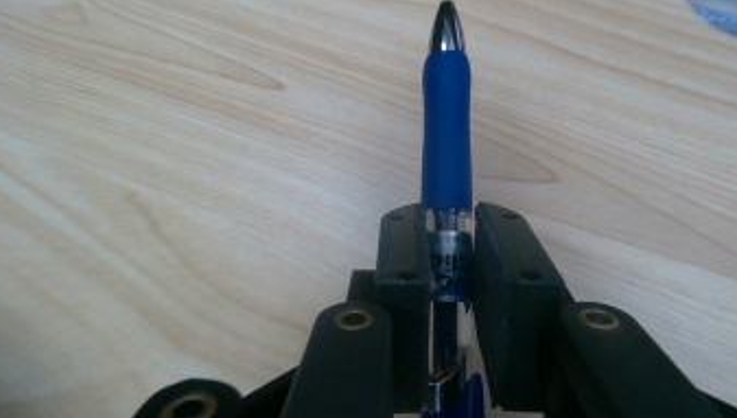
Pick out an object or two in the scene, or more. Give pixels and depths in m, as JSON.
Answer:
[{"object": "blue pen", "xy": [447, 128], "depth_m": 0.111}]

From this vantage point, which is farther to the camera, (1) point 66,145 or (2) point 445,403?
(1) point 66,145

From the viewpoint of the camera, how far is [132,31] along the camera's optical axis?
194 millimetres

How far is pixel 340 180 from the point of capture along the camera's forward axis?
0.153 meters

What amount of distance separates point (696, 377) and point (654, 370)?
0.251ft

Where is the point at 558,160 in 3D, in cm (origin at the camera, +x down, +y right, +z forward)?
(-1.5, 6.0, 14.6)

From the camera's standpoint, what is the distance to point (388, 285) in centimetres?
7.7

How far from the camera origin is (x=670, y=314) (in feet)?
0.400

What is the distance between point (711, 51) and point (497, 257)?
0.137 metres

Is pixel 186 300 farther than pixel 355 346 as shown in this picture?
Yes

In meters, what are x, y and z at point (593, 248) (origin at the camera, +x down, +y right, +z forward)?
(0.011, 0.065, 0.133)

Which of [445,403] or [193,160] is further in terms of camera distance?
[193,160]

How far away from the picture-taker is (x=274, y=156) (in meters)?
0.160

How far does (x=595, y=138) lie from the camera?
5.82 inches

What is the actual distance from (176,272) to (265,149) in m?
0.048

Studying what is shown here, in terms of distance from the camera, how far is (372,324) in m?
0.072

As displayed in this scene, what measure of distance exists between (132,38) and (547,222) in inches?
6.68

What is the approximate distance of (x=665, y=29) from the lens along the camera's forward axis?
16.3 centimetres
